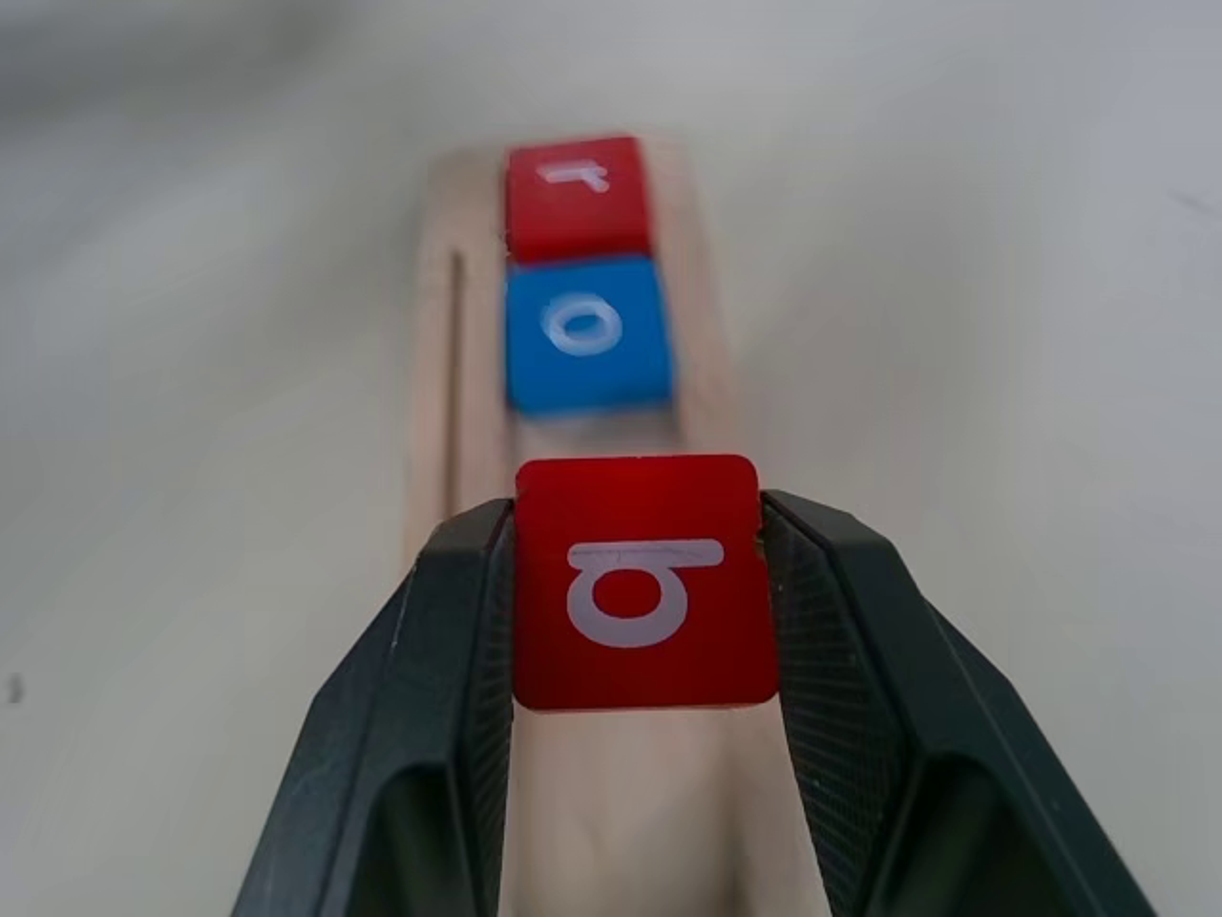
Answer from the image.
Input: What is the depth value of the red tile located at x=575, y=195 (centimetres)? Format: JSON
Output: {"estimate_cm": 15.5}
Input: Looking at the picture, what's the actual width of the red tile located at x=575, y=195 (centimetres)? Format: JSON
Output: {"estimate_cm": 2.9}
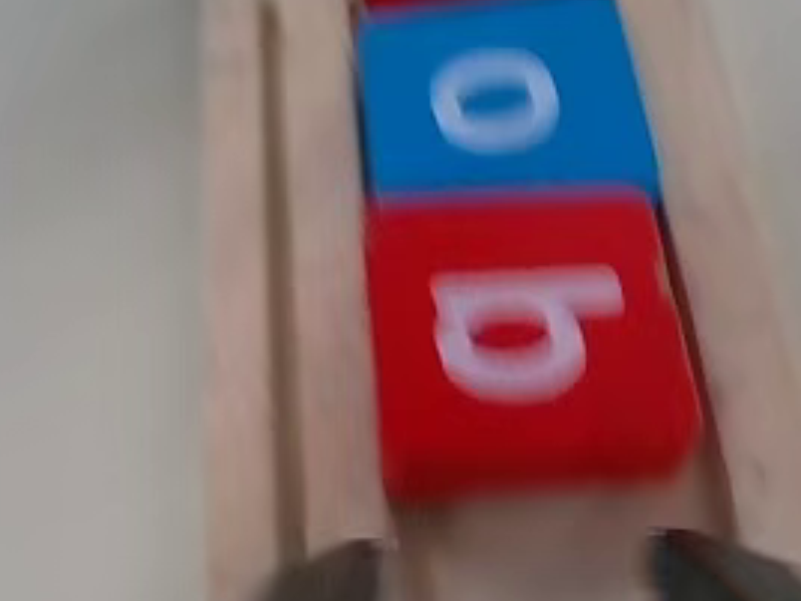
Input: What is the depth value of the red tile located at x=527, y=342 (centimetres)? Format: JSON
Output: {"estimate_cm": 11.4}
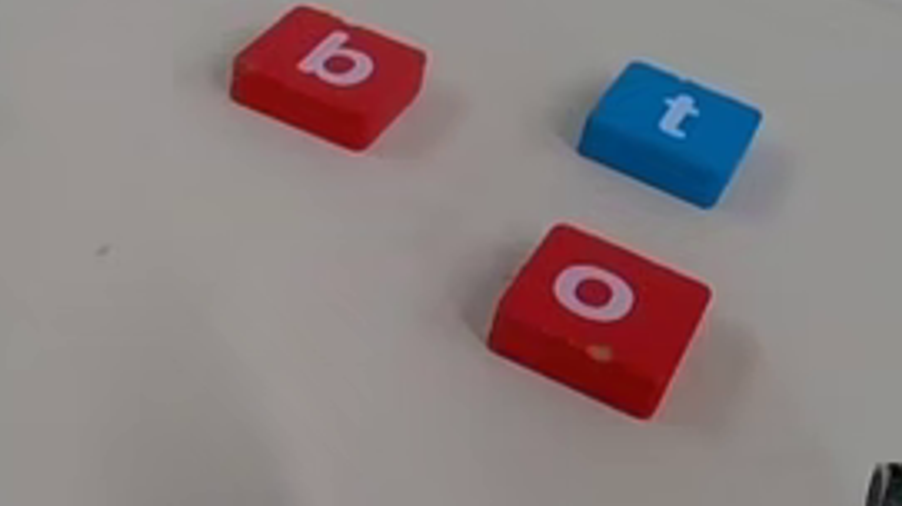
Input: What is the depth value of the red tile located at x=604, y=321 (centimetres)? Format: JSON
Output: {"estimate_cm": 22.5}
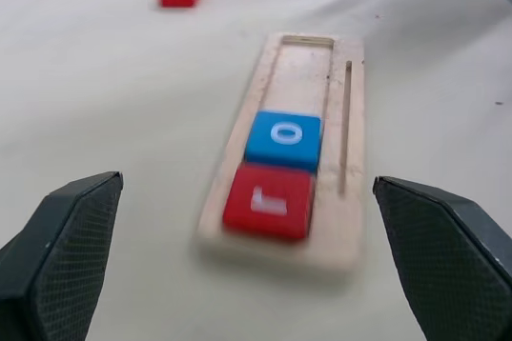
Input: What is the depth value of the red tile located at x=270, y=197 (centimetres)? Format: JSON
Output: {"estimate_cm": 13.1}
